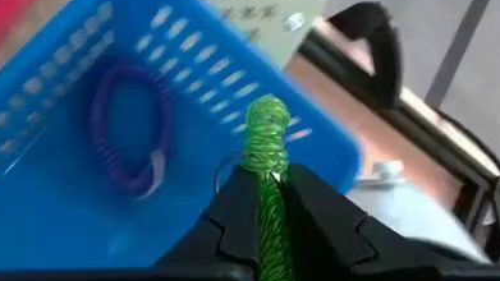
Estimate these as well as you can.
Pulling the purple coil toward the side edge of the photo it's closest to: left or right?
Left
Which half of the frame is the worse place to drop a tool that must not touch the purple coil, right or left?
Left
